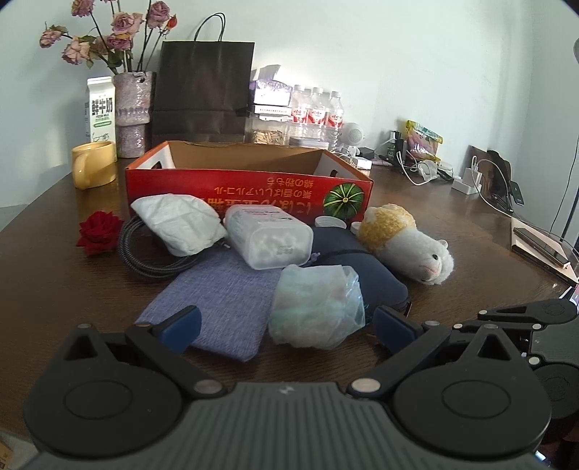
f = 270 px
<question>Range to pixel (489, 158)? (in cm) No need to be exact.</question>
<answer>106 cm</answer>
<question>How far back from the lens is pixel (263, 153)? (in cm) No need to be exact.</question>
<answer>53 cm</answer>
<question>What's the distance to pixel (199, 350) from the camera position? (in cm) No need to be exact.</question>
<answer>17 cm</answer>
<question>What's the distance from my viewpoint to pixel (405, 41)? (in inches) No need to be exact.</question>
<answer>29 in</answer>
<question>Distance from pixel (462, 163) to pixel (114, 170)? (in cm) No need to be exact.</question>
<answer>138 cm</answer>
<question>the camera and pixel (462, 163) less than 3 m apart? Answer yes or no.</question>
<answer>yes</answer>
